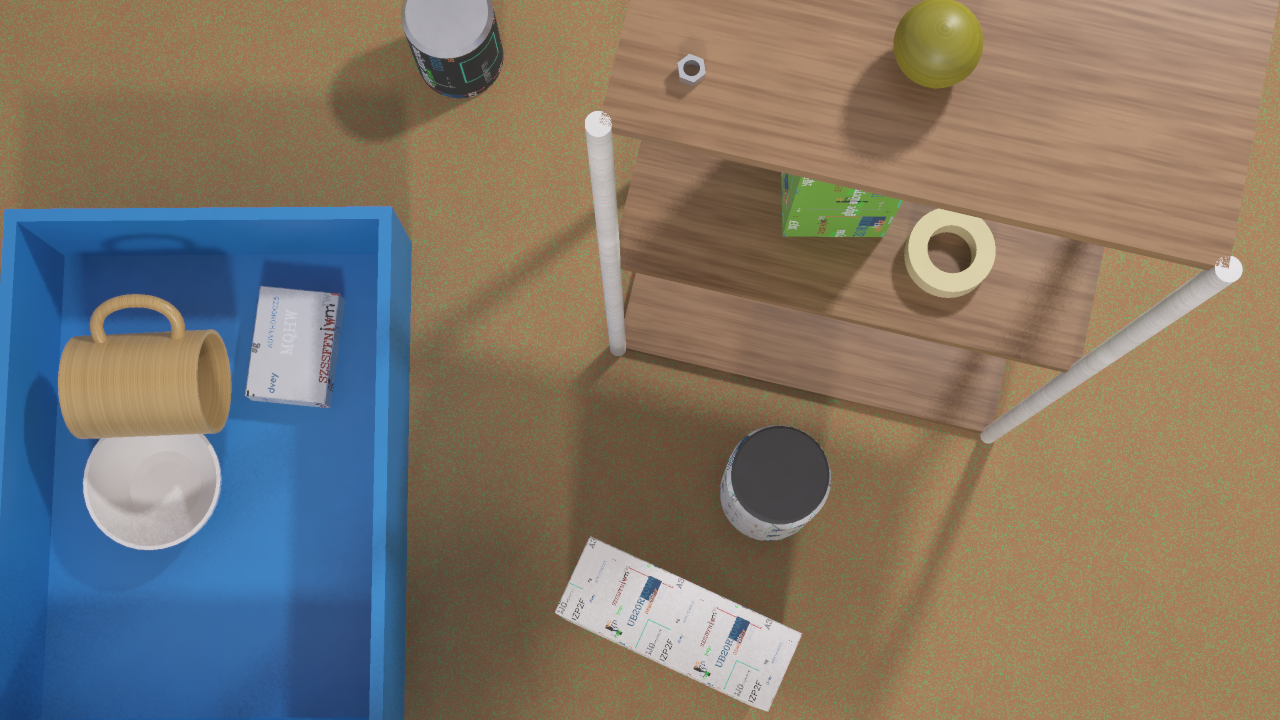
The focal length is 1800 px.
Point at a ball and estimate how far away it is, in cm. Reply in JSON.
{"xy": [938, 43], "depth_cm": 84.5}
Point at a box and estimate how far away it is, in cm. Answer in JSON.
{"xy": [295, 347], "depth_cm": 146.1}
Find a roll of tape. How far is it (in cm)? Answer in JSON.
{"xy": [937, 277], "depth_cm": 116.0}
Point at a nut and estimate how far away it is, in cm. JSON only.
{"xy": [691, 61], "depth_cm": 88.2}
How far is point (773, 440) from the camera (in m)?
1.332
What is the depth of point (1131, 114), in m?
0.881
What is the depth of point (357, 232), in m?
1.430
